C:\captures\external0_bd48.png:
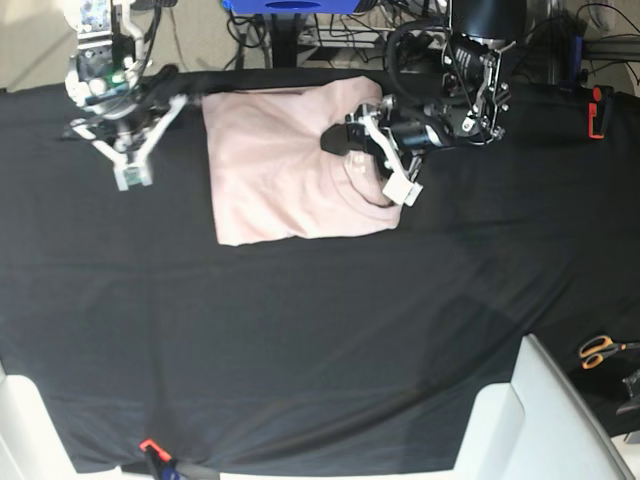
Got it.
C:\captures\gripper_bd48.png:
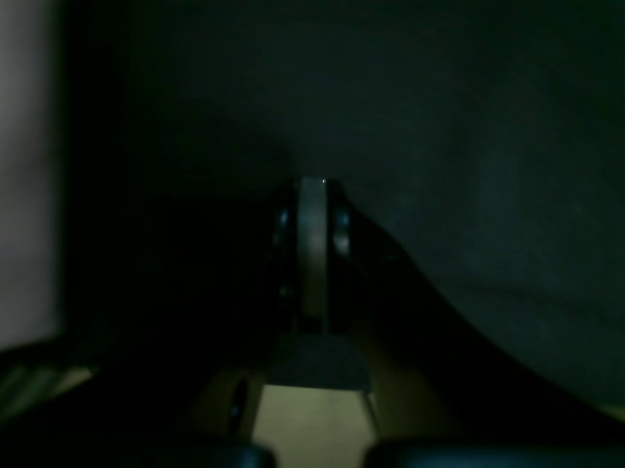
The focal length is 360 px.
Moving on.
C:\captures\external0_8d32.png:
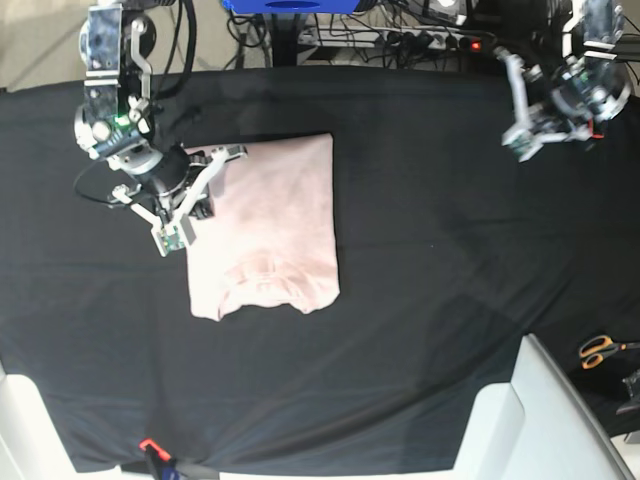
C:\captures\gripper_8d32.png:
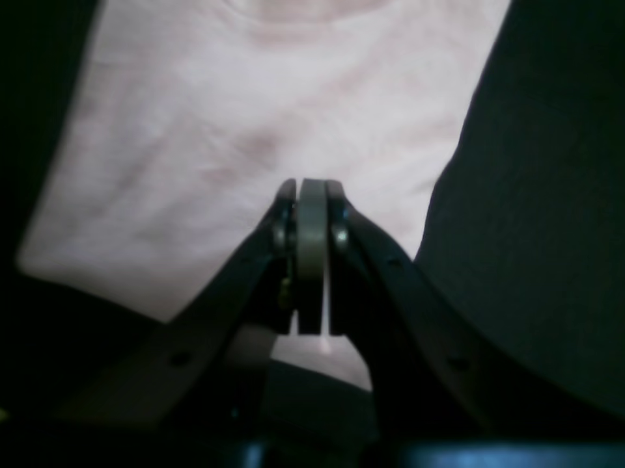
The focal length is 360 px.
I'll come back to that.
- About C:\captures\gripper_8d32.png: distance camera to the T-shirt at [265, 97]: 0.20 m
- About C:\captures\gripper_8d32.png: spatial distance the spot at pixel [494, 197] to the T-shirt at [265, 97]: 0.13 m
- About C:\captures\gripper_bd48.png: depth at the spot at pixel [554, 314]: 0.16 m
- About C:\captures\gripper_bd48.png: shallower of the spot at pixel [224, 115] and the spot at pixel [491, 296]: The spot at pixel [224, 115]
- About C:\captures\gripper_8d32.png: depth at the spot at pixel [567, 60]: 0.19 m
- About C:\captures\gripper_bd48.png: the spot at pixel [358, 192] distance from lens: 0.13 m
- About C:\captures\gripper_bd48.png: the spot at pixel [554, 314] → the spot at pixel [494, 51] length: 0.11 m
